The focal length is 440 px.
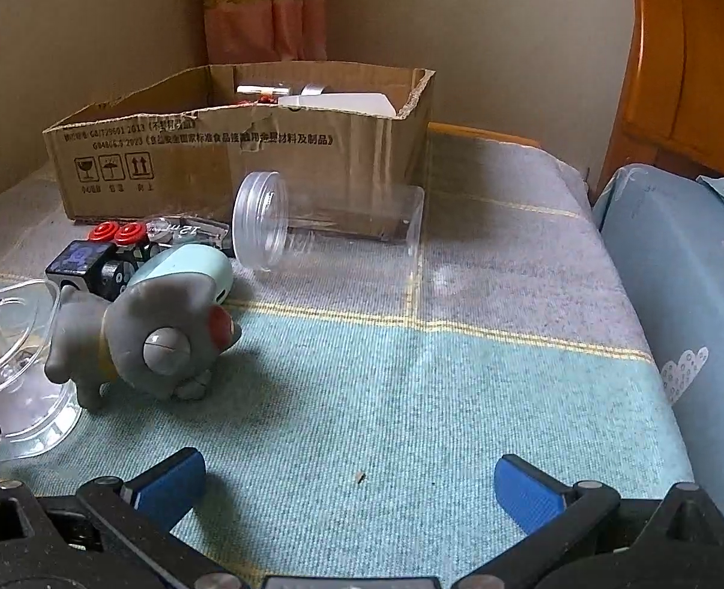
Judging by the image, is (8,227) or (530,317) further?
(8,227)

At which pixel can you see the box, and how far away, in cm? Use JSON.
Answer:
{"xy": [245, 150], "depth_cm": 24.2}

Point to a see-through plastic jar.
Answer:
(330, 222)

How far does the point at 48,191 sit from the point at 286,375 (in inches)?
13.55

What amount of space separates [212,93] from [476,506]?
0.488 m

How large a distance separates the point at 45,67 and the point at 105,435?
56.8cm

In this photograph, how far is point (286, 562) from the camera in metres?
0.120

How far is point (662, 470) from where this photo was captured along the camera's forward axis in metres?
0.146

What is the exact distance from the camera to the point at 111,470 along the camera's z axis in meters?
0.141

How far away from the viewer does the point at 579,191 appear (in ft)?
1.336

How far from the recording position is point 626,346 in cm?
20.6

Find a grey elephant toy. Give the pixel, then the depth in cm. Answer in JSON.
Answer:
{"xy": [149, 342], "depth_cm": 14.3}

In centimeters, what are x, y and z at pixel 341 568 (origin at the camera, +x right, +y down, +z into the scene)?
(-0.6, 8.4, 12.0)

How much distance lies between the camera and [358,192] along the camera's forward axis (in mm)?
246

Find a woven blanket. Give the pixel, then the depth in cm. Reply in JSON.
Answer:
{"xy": [426, 396], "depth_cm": 17.8}

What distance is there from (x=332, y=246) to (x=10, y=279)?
225mm

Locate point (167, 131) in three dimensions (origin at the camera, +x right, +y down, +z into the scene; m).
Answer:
(-0.115, -0.101, 0.239)

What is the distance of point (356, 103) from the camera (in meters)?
0.313

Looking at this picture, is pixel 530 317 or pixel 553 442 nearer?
pixel 553 442

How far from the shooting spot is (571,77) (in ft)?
3.088

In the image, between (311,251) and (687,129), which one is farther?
(687,129)
